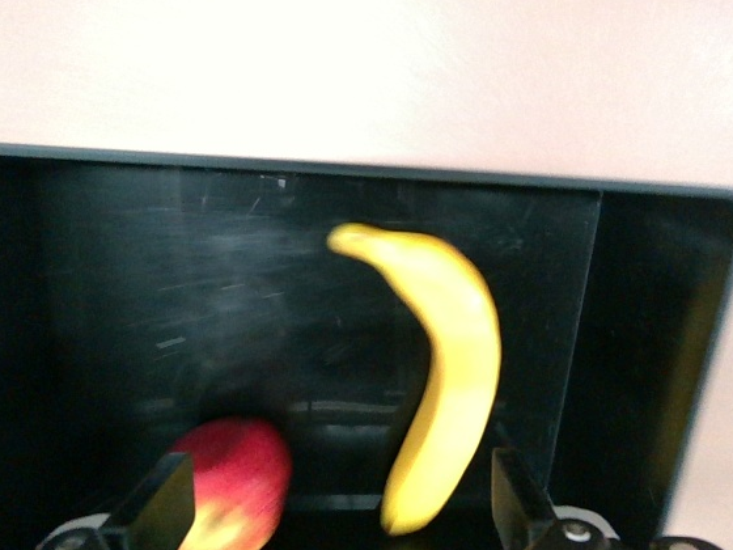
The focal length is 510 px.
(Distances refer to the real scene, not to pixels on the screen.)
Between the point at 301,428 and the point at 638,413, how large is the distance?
0.19 meters

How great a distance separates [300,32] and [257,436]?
8.53 inches

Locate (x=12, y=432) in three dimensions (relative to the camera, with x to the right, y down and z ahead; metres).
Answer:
(-0.177, 0.079, 0.256)

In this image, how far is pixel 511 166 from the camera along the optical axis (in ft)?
0.91

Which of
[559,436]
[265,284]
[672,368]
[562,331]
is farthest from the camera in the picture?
[559,436]

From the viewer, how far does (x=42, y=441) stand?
278mm

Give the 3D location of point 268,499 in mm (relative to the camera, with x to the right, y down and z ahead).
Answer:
(-51, 117, 266)

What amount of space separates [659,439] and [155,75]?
0.31 m

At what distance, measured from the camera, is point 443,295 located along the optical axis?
25.8 cm

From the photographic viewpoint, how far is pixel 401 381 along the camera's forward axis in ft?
1.03

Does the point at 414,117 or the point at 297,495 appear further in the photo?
the point at 297,495

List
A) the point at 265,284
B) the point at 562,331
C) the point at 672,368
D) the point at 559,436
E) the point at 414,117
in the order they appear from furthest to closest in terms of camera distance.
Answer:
the point at 559,436, the point at 562,331, the point at 265,284, the point at 414,117, the point at 672,368

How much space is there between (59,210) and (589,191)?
290 mm

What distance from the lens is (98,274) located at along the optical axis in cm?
28.2

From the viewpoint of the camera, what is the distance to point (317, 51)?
0.25 m

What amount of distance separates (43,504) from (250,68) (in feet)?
0.84

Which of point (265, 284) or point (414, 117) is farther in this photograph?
point (265, 284)

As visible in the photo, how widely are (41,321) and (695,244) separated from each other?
331mm

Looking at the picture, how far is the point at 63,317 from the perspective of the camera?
0.944 feet

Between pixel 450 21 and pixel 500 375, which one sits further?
pixel 500 375

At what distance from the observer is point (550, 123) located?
0.890 ft

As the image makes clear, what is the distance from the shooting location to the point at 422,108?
26.5 centimetres

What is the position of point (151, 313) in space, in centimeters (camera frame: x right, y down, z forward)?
(-12.2, 2.2, 29.0)
